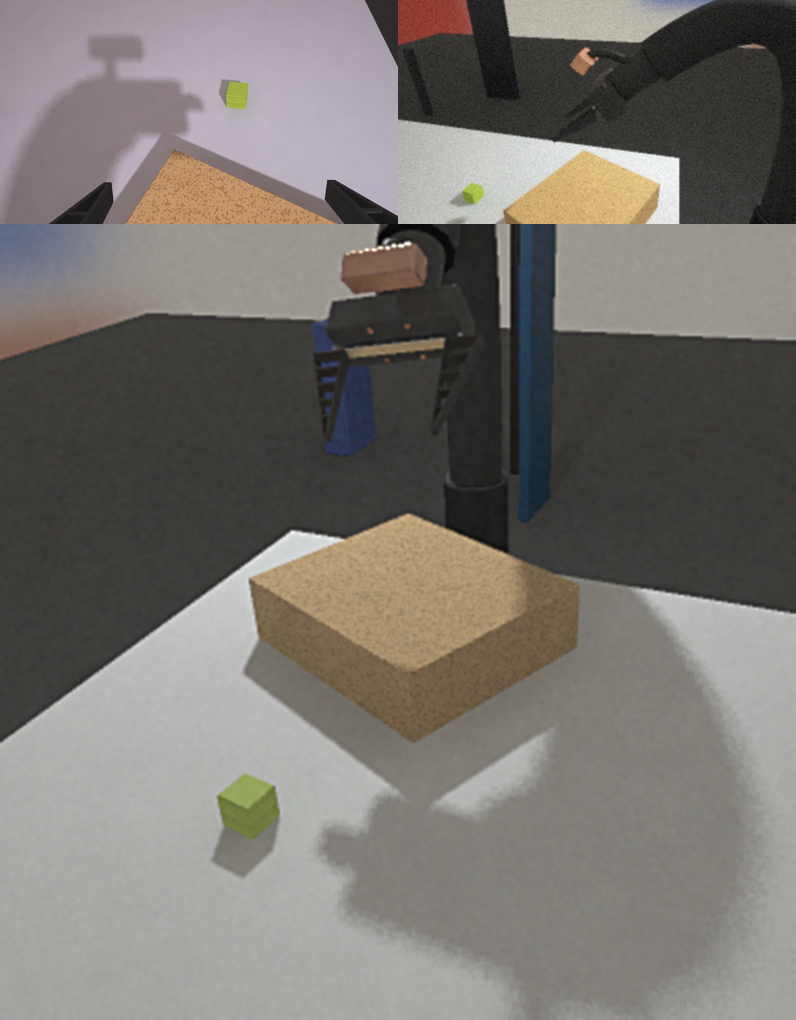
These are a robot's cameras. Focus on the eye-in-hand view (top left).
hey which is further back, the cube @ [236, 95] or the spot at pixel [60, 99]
That's the spot at pixel [60, 99].
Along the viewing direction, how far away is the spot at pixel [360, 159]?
Somewhere near 34.6 centimeters.
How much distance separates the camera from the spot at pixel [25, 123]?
Depth: 45.6 centimeters.
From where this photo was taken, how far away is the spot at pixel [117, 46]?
Maybe 55.9 centimeters.
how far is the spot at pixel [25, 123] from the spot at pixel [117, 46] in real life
23.2 centimeters or so.
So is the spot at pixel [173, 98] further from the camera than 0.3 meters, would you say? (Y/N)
Y.
